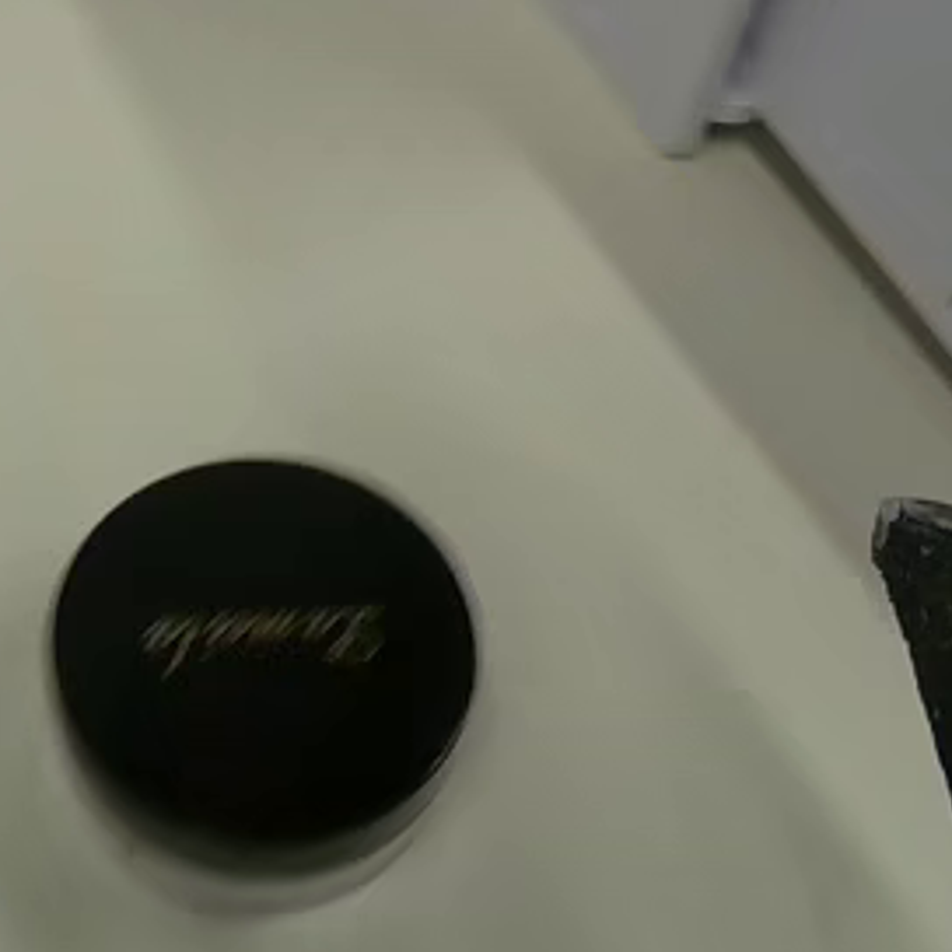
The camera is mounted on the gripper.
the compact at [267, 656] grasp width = 0.049 m.
